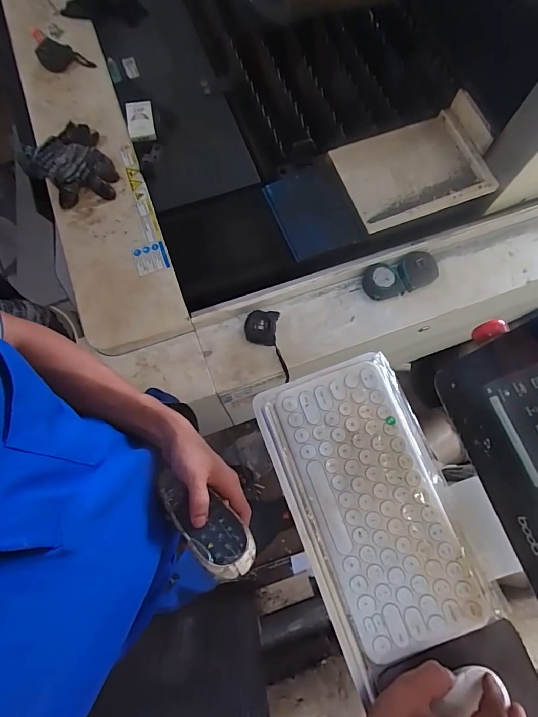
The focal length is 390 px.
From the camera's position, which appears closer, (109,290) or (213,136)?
(109,290)

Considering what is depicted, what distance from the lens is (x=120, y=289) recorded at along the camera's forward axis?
809mm

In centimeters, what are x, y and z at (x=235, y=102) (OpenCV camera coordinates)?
(-8.5, -65.8, 100.4)

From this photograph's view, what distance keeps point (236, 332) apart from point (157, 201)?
1.164 ft

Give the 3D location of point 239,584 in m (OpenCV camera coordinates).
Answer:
(-0.108, 0.814, 1.409)

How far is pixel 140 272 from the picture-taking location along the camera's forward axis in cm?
81.6

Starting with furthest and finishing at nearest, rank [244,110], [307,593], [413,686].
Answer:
1. [307,593]
2. [244,110]
3. [413,686]

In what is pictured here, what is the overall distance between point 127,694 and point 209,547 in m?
1.23

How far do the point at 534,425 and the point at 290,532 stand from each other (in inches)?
50.78

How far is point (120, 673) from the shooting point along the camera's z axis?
4.102ft

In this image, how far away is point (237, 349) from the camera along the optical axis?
824mm

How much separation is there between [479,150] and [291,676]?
1556 mm

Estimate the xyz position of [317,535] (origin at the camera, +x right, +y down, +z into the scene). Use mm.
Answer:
(53, 192, 423)

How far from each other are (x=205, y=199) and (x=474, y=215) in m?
0.62

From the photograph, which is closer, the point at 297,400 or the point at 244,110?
the point at 297,400

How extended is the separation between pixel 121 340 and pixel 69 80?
27.59 inches

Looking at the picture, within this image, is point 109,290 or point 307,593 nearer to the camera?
point 109,290

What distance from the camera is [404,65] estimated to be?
106.8 cm

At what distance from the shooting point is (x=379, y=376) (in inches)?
17.72

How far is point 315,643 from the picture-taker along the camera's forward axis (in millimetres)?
1246

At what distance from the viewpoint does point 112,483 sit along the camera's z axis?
385 millimetres

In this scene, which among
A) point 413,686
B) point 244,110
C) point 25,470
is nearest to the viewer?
point 25,470

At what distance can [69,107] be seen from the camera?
0.94m
